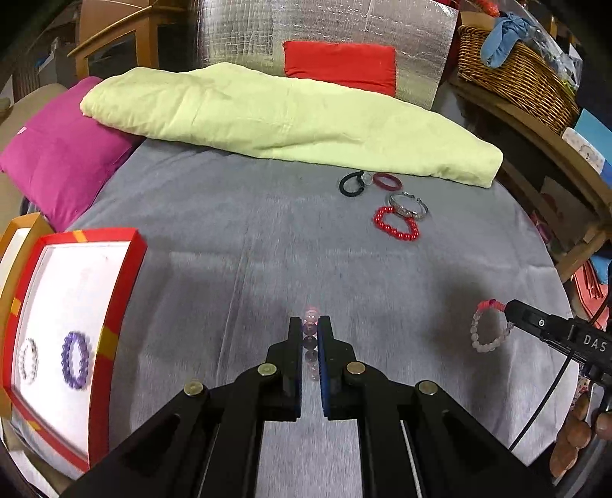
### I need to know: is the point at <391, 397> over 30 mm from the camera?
yes

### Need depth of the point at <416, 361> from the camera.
187 mm

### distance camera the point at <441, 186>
384 mm

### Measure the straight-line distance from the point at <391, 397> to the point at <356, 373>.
16 mm

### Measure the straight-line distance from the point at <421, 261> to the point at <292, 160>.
263 mm

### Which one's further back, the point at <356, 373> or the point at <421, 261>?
the point at <421, 261>

